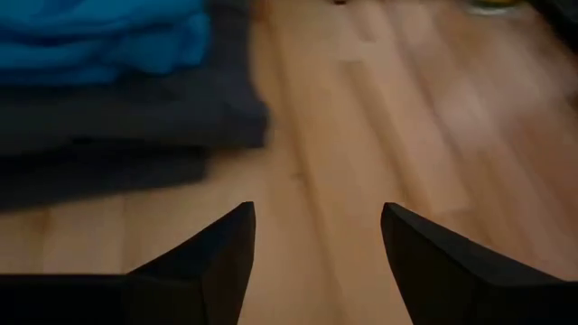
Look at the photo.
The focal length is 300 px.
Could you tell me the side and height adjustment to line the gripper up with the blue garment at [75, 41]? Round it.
Left 13 centimetres, then up 6 centimetres

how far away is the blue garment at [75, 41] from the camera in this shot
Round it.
Approximately 16 centimetres

